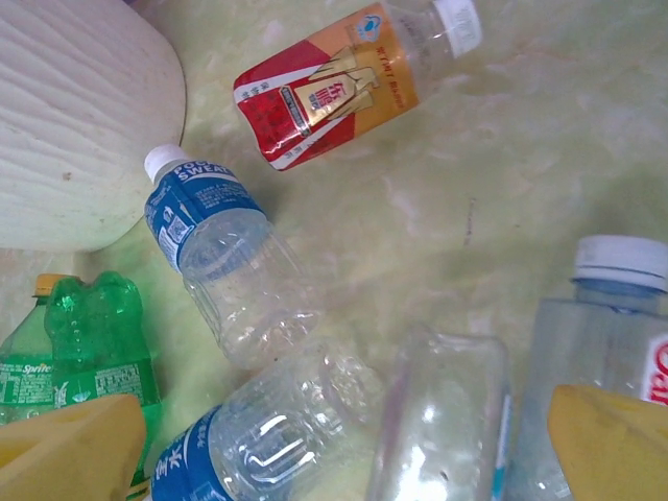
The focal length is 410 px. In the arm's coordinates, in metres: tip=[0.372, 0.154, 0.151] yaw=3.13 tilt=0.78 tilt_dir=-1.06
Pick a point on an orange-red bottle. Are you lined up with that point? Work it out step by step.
Orange-red bottle: pixel (334, 88)
Spot straight below the gripper: (434, 378)
Offset right in the picture ≈ -0.039 m
Offset up in the picture ≈ 0.143 m
Picture right, in the arm's axes = (cos(yaw), sin(yaw)) = (cos(3.13), sin(3.13)) = (-1.000, 0.012)
Picture up, in the arm's axes = (-sin(yaw), cos(yaw)) = (-0.012, -1.000)
Move = offset right · picture right + offset up · picture up = -0.039 · (-1.000, 0.012) + 0.143 · (-0.012, -1.000) = (0.037, -0.143) m
Goal = tip + move = (0.372, 0.154) + (0.037, -0.143) = (0.409, 0.011) m
Length of the move = √(0.037² + (-0.143)²) = 0.148 m
Lined up (within 0.02 m)? 0.148 ≥ 0.02, so no
